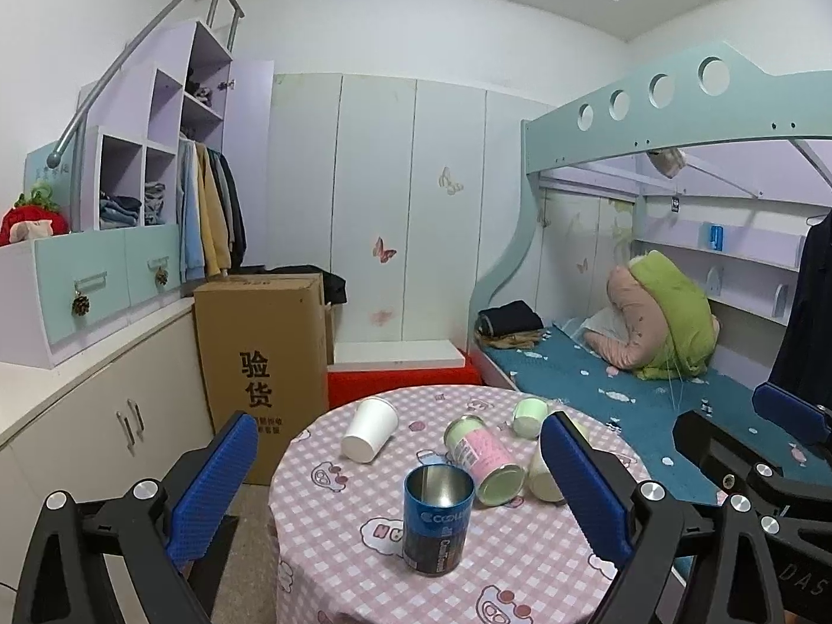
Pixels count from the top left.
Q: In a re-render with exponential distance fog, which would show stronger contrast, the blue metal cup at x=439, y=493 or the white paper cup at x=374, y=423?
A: the blue metal cup
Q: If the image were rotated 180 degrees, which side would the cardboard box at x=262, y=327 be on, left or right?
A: right
